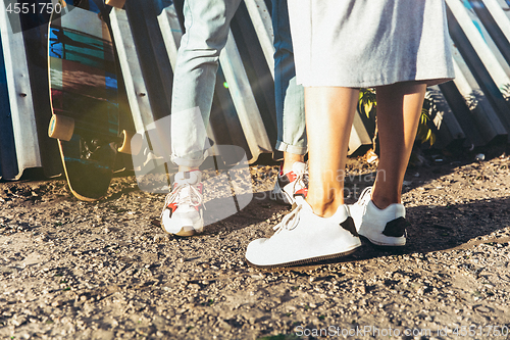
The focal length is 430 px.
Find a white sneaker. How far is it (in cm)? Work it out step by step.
Location: (305, 239)
Endpoints: (246, 254), (354, 227)
Size in the image = √((354 − 246)² + (254 − 227)²) = 111 px
Real size ≈ 24.3 cm
Depth = focal length × real size / size in the image = 430 × 24.3 / 111 = 94.1 cm
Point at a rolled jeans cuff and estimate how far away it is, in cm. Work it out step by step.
Location: (191, 159)
Endpoints: (172, 161), (208, 155)
Size in the image = √((208 − 172)² + (161 − 155)²) = 36 px
Real size ≈ 10.3 cm
Depth = focal length × real size / size in the image = 430 × 10.3 / 36 = 123.0 cm
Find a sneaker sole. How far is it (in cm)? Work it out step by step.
Location: (304, 260)
Endpoints: (248, 264), (360, 245)
Size in the image = √((360 − 248)² + (264 − 245)²) = 114 px
Real size ≈ 24.9 cm
Depth = focal length × real size / size in the image = 430 × 24.9 / 114 = 93.9 cm
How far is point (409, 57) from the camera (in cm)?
92.4
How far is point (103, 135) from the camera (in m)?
1.534
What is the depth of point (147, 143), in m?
1.693
